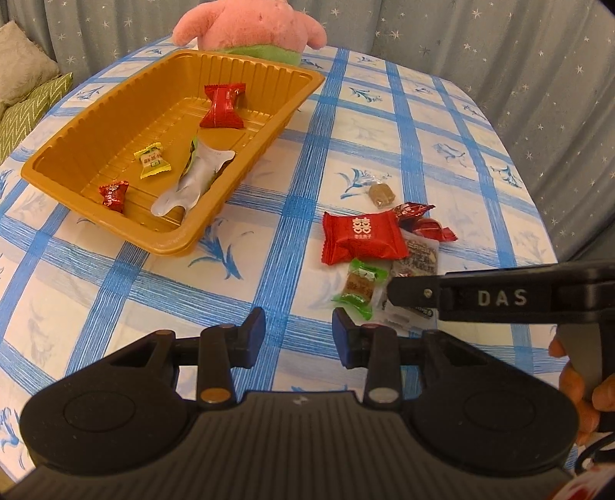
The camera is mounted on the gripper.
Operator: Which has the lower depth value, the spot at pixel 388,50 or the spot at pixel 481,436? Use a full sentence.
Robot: Between the spot at pixel 388,50 and the spot at pixel 481,436, the one closer to the camera is the spot at pixel 481,436.
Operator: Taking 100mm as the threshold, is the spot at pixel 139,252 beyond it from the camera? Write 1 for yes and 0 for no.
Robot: 1
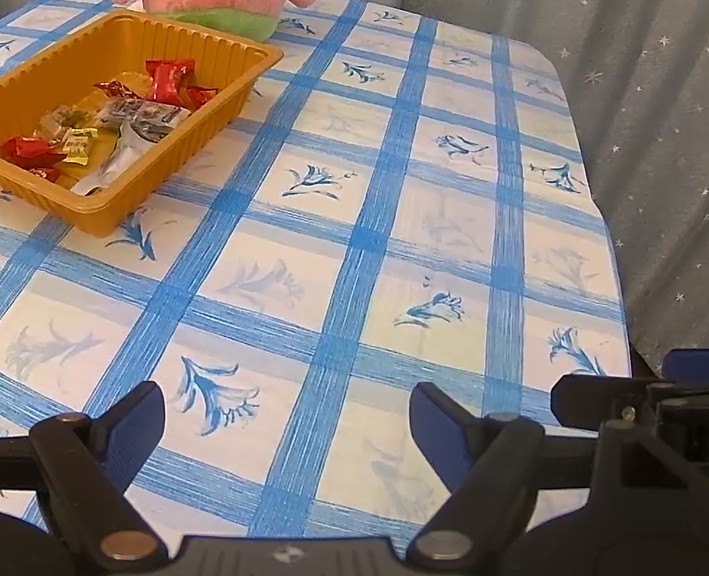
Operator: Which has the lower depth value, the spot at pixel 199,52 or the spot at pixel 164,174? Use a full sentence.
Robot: Between the spot at pixel 199,52 and the spot at pixel 164,174, the one closer to the camera is the spot at pixel 164,174.
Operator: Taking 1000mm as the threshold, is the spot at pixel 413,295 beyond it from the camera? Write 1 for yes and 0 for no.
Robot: 0
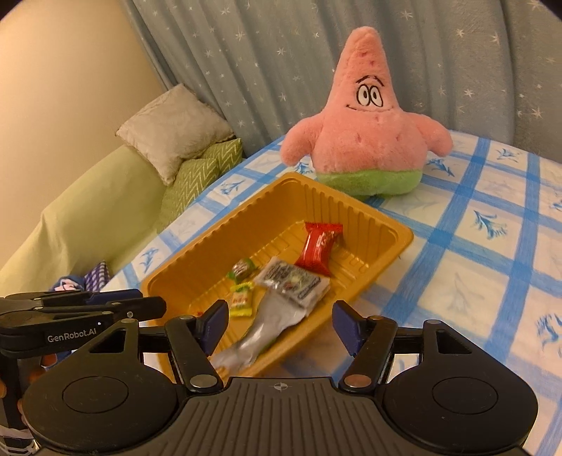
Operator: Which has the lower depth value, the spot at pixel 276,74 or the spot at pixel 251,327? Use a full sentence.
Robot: Between the spot at pixel 276,74 and the spot at pixel 251,327, the one closer to the camera is the spot at pixel 251,327.
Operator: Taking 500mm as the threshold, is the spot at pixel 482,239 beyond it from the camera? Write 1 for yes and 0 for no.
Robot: 0
